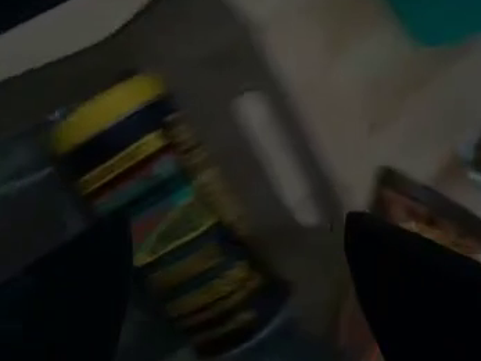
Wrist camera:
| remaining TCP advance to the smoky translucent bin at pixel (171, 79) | 0.129 m |
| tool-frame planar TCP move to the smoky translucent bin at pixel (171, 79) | 0.027 m to the left, then 0.010 m up |
